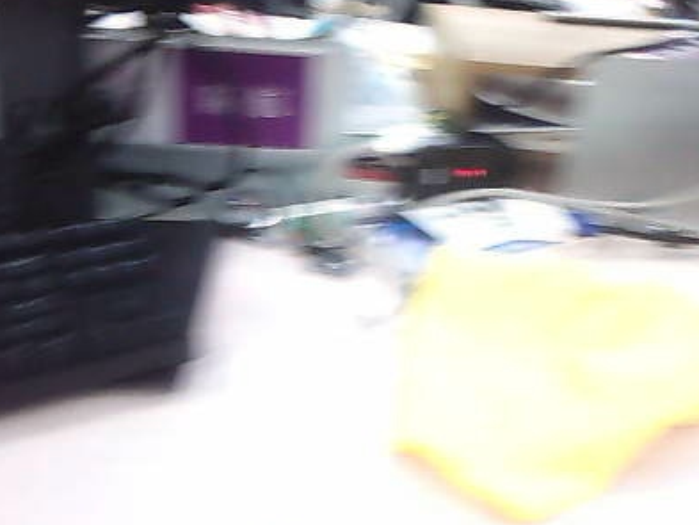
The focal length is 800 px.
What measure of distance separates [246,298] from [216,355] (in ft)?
0.232

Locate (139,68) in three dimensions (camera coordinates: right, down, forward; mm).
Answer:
(-160, -148, 610)

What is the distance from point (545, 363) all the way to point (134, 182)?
344mm

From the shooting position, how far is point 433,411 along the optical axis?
511 mm

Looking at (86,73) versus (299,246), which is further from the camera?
(299,246)

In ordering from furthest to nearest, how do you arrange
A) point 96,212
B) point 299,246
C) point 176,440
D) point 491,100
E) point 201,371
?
point 491,100 → point 299,246 → point 96,212 → point 201,371 → point 176,440

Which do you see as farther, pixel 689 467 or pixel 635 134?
pixel 635 134

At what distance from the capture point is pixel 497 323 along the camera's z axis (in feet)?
1.849

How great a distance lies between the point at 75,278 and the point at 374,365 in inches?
8.03

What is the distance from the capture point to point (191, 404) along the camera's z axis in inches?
19.69

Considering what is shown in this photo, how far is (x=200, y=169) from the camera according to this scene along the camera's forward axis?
2.170 ft

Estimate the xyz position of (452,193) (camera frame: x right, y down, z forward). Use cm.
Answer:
(9.2, -6.2, 71.9)

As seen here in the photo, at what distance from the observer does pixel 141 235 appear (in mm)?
560

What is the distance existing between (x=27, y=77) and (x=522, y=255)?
395mm

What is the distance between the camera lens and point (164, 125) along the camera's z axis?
0.637 metres

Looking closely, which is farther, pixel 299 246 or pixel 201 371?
pixel 299 246

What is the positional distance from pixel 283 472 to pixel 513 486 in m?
0.130

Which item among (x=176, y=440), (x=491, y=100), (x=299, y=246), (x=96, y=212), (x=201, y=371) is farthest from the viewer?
(x=491, y=100)

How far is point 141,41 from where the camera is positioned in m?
0.597

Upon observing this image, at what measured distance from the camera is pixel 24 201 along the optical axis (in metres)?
0.580

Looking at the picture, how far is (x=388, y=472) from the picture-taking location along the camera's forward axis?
46.7 centimetres

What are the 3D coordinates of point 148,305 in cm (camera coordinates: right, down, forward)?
(-12.8, 2.7, 51.4)

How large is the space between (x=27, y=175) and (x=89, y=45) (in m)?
0.106
